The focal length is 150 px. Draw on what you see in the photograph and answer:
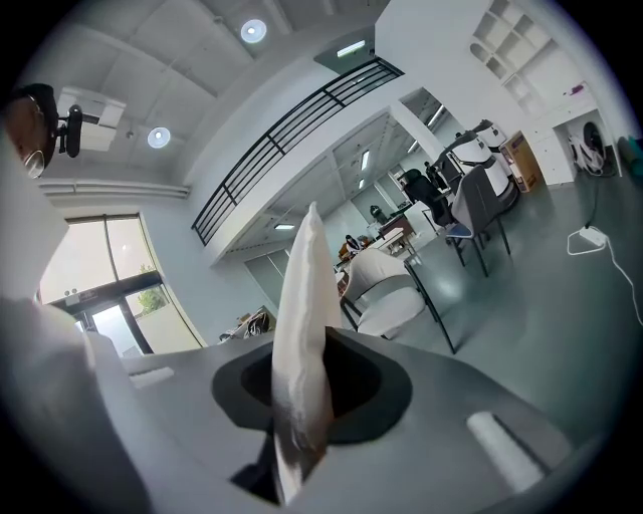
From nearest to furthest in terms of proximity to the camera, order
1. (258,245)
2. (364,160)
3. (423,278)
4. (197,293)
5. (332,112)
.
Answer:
(423,278) < (332,112) < (197,293) < (364,160) < (258,245)

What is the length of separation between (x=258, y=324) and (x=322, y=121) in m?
3.83

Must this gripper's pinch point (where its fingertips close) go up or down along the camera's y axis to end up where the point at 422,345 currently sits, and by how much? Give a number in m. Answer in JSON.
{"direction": "down", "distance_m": 0.607}

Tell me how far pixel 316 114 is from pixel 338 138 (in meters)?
0.87

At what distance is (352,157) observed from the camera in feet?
11.37

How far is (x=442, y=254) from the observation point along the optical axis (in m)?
1.67

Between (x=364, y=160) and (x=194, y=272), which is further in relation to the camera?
(x=364, y=160)

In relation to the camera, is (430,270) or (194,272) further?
(194,272)

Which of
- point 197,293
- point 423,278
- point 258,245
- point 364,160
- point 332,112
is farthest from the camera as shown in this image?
point 258,245

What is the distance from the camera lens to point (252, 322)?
222.4 centimetres

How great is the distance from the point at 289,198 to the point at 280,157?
1209 millimetres

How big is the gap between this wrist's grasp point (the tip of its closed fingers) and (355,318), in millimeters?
2070

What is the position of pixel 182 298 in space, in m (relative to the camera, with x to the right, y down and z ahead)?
(-2.830, 0.947, 2.454)

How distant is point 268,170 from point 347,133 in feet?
5.39

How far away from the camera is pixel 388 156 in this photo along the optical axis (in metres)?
4.65

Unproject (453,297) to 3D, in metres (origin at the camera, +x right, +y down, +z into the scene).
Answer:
(1.139, 0.377, 1.010)

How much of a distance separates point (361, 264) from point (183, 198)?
17.103 feet

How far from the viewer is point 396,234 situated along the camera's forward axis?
234.6cm

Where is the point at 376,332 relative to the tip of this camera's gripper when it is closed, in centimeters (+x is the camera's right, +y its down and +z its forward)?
(31.7, 37.9, 63.3)

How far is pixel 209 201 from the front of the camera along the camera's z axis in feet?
10.53

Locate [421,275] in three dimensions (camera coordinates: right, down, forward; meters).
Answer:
(1.273, 0.279, 1.669)

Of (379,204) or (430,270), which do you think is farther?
(379,204)

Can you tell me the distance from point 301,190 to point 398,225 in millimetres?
2864

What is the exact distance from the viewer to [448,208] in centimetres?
130.2

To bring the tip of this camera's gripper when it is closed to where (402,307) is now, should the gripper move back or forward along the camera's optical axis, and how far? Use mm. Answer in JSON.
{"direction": "forward", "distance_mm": 668}

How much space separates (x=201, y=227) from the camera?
11.458 feet

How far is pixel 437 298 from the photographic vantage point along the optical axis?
1147 mm
